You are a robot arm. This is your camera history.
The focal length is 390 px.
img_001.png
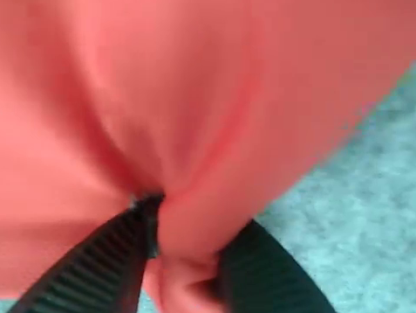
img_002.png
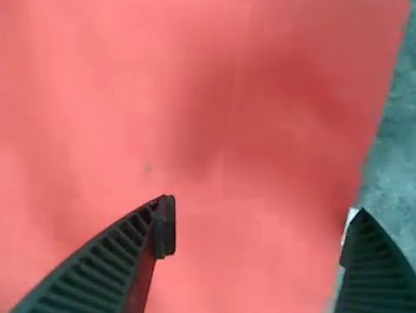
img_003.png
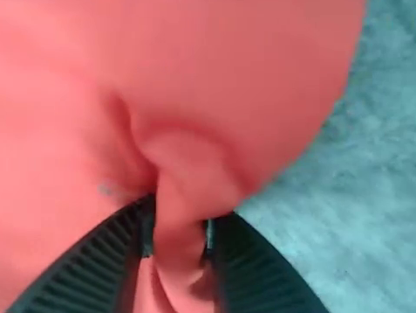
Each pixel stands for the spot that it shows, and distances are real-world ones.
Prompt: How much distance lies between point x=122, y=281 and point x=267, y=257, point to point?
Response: 37 mm

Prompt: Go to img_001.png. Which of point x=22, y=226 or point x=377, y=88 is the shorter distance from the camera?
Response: point x=377, y=88

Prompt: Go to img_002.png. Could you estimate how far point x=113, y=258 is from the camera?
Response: 99 mm

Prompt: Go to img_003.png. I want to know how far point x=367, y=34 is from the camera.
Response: 107 mm

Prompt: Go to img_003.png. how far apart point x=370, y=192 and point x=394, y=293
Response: 36 mm

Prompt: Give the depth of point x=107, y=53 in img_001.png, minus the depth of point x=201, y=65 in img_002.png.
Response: -51 mm

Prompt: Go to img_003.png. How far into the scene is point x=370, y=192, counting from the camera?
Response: 122 mm

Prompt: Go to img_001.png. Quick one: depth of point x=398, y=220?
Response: 126 mm

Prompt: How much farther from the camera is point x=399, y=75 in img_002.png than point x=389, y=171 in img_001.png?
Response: 24 mm

